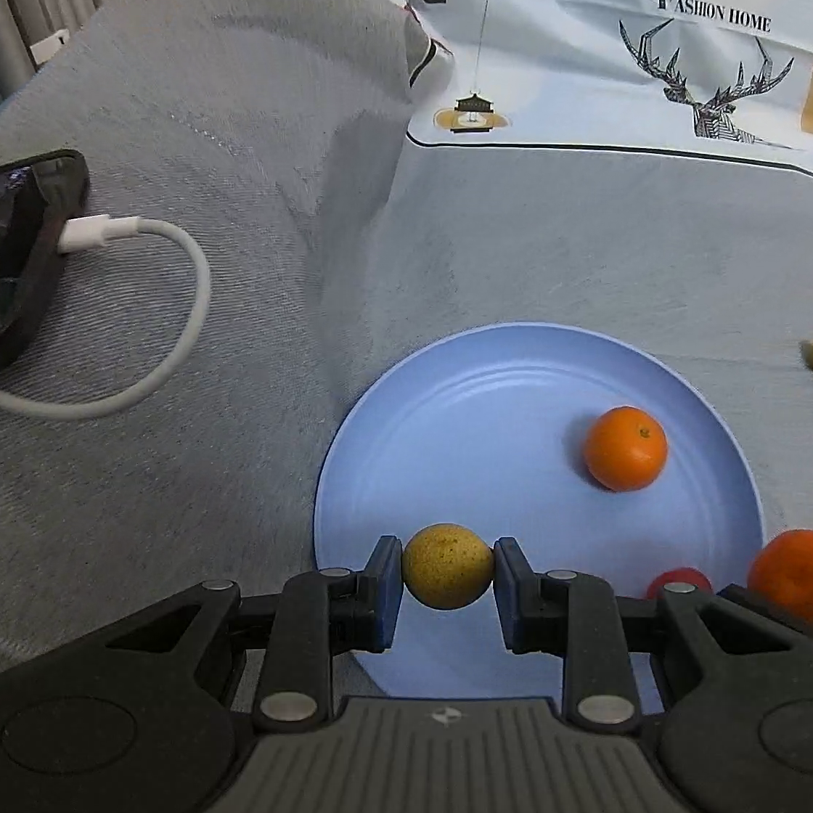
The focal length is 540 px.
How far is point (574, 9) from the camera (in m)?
0.376
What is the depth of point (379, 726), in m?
0.057
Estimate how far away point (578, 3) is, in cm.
36.9
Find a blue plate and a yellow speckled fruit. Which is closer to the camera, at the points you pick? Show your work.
Blue plate: at (472, 433), depth ≈ 25.0 cm
Yellow speckled fruit: at (448, 564), depth ≈ 13.2 cm
Compare the depths: 13.2 < 25.0
Closer: yellow speckled fruit
